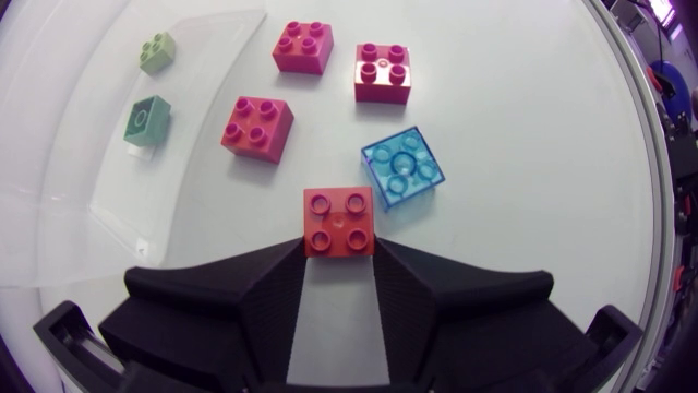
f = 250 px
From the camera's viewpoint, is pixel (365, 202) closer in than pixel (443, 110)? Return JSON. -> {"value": true}
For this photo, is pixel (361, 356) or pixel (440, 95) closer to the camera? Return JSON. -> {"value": "pixel (361, 356)"}
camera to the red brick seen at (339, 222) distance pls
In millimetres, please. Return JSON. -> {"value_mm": 106}
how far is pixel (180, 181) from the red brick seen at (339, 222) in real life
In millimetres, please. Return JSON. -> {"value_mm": 117}
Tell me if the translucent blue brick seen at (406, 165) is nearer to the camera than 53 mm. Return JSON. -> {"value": false}
